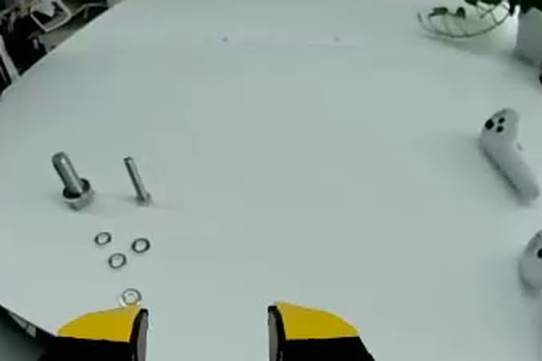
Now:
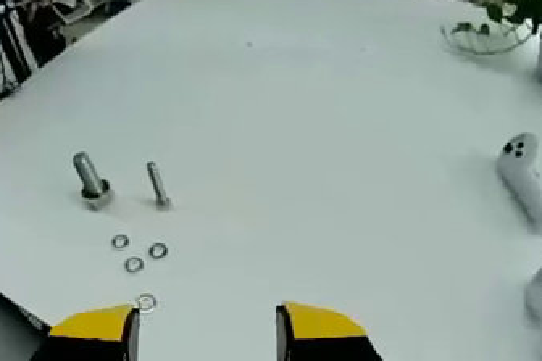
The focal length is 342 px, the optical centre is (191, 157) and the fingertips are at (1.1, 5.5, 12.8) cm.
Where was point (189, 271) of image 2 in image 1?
[175, 267]
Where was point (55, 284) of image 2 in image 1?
[43, 288]
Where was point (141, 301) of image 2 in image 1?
[126, 296]
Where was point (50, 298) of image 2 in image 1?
[37, 300]
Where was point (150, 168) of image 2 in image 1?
[128, 163]
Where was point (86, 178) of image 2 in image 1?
[66, 178]
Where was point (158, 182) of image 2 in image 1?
[137, 178]
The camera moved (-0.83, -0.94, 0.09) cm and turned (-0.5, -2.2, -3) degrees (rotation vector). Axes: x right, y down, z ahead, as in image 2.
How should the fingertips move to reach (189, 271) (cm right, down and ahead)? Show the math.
Same point in image 1: (175, 267)
Lens distortion: too large to triangulate
Depth by eye ~ 30.3 cm
Right of the camera ~ -0.2 cm
Down from the camera ~ 10.5 cm
From the fingertips = (right, down, depth) - fingertips = (-0.2, 10.5, 30.3) - (1.1, 5.5, 12.8) = (-1.3, 5.0, 17.5) cm
Would closing now pinch that exact spot? no
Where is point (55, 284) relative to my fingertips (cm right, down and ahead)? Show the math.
Same point in image 1: (43, 288)
Lens distortion: too large to triangulate
Depth by eye ~ 30.9 cm
Right of the camera ~ -13.8 cm
Down from the camera ~ 12.8 cm
From the fingertips = (right, down, depth) - fingertips = (-13.8, 12.8, 30.9) - (1.1, 5.5, 12.8) = (-14.9, 7.3, 18.1) cm
Would closing now pinch that exact spot? no
